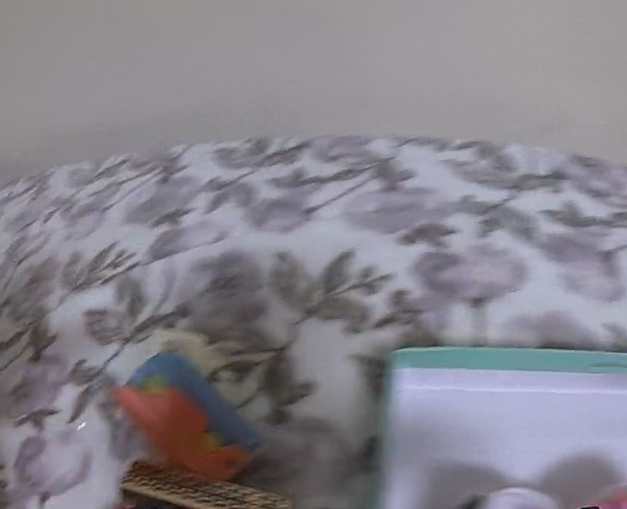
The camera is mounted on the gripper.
Seen from the camera, the spot at (446, 102) lies at a depth of 38.6 centimetres.
Relative to the camera, the spot at (428, 214) sits at a depth of 32.8 centimetres.
The distance between the lens and the spot at (169, 381) is 21.1 centimetres.
The picture puts the spot at (430, 109) at a depth of 39.4 centimetres.
